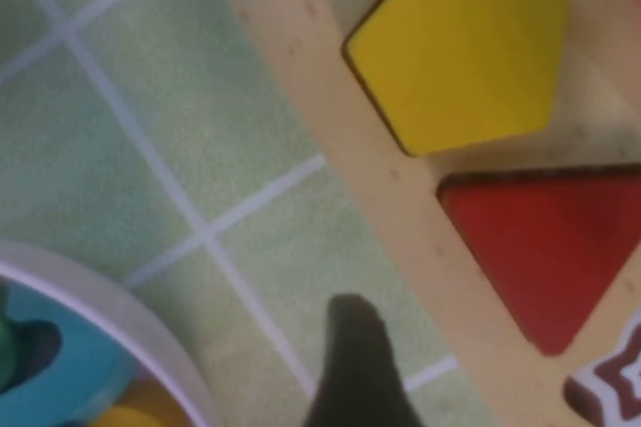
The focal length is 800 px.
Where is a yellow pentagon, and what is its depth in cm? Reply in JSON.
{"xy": [458, 41], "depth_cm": 14.4}
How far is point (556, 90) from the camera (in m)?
0.149
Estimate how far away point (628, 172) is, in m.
0.148
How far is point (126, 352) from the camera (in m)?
0.150
